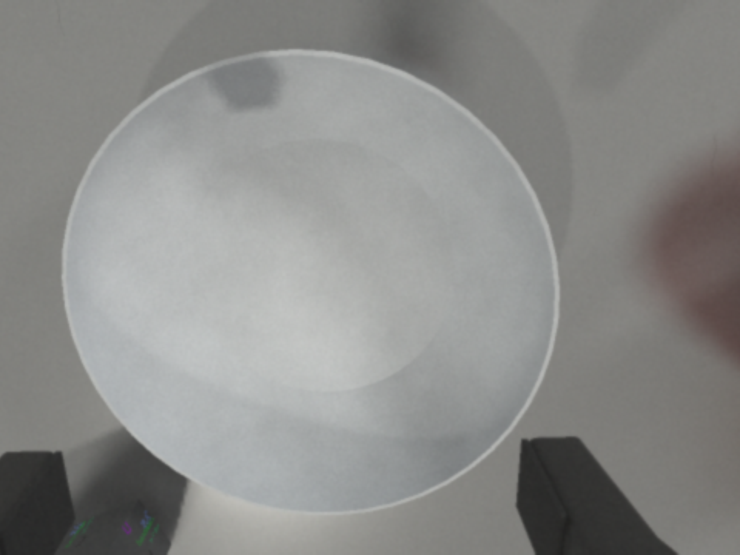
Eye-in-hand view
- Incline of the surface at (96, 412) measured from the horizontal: 0°
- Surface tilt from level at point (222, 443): 57°
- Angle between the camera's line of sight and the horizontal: 70°
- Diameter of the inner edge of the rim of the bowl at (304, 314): 14 cm
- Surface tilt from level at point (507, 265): 48°
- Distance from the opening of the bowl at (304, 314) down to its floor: 3 cm
